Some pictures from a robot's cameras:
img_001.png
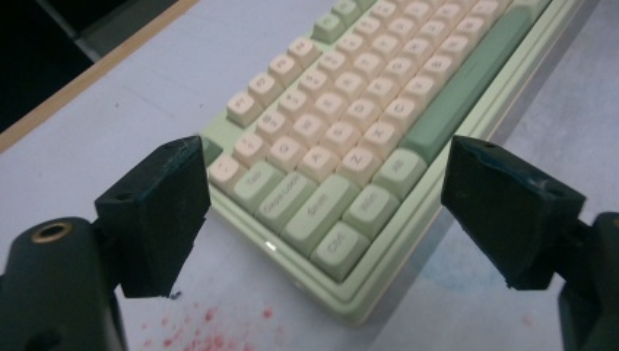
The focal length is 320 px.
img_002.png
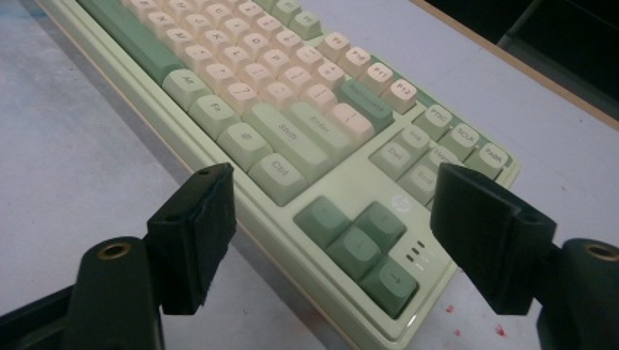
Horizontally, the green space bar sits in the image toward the left.
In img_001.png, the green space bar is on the right.
